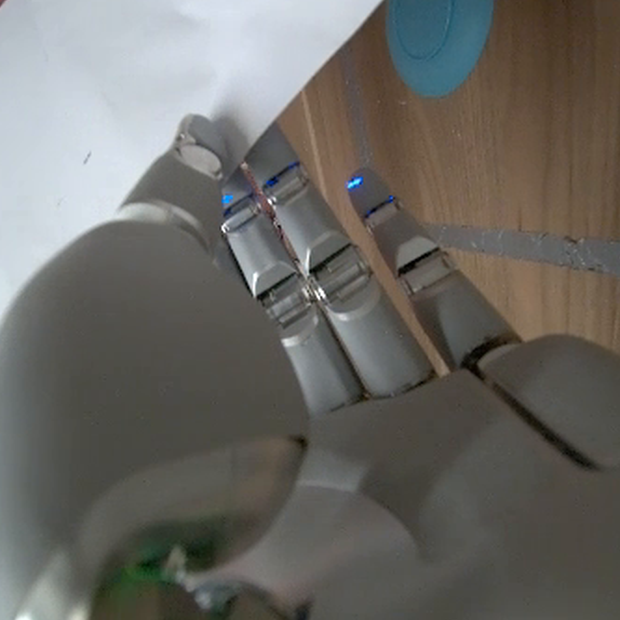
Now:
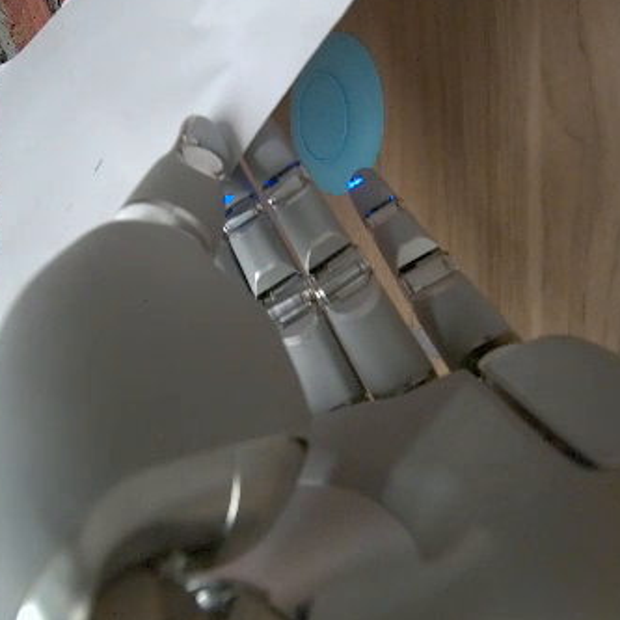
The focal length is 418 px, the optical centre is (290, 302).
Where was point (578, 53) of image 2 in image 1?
out of view
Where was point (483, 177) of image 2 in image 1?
[615, 44]
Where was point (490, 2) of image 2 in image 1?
out of view
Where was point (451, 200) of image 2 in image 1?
[573, 79]
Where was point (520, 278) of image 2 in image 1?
out of view
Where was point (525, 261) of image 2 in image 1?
out of view
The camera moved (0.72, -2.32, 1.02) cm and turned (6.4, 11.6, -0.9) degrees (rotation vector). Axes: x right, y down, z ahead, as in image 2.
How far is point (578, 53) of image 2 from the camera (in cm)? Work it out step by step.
In image 1: out of view, so can't triangulate
Depth ≈ 17.1 cm
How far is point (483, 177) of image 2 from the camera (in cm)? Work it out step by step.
In image 1: (615, 44)
Lens distortion: small, but non-square pixels can throw off triangulation
Depth ≈ 21.9 cm
